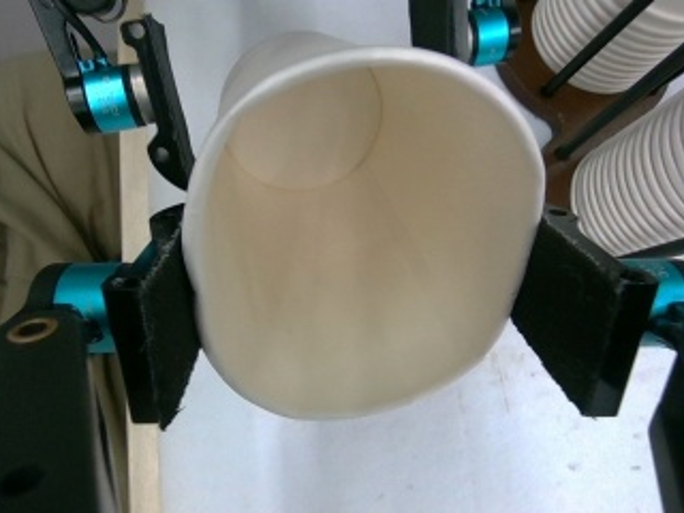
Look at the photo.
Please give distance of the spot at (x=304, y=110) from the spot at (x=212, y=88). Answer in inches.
5.1 inches
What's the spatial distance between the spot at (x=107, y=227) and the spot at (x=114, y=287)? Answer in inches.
12.0 inches
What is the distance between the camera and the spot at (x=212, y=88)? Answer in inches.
9.8 inches
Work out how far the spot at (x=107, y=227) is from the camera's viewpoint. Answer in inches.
13.3 inches
